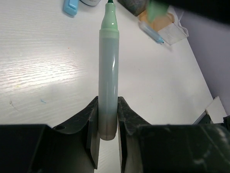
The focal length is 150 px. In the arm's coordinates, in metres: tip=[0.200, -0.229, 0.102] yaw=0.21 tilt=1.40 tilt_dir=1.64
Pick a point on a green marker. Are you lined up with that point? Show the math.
Green marker: pixel (108, 65)
Where the gripper would land, going straight down: (70, 117)
Error right in the image ≈ -0.033 m, ignoring height (the point only appears right of the landing spot because of the viewpoint)
Error up in the image ≈ 0.005 m
Image right, in the arm's axes = (cos(yaw), sin(yaw)) = (cos(0.21), sin(0.21)) = (0.978, 0.208)
Image up, in the arm's axes = (-sin(yaw), cos(yaw)) = (-0.208, 0.978)
Move = error right × image right + error up × image up = -0.033 × (0.978, 0.208) + 0.005 × (-0.208, 0.978) = (-0.033, -0.002) m
Target = tip + move = (0.200, -0.229) + (-0.033, -0.002) = (0.167, -0.231) m
Length of the move = √((-0.033)² + (-0.002)²) = 0.033 m
Lined up (within 0.02 m)? 0.033 ≥ 0.02, so no
